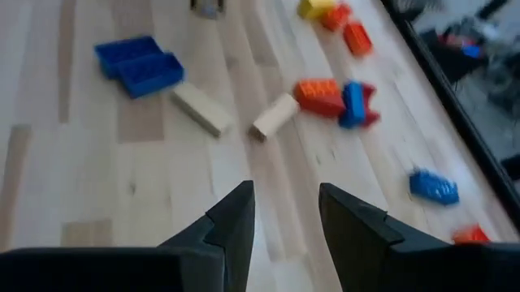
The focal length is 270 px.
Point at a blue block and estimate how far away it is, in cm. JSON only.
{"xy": [118, 52], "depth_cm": 29.2}
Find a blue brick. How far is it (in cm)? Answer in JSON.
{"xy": [432, 187], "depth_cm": 35.6}
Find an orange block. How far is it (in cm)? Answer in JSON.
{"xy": [317, 92], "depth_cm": 35.8}
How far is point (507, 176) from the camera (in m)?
0.42
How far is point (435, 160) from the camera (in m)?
0.41
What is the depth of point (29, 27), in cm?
29.5
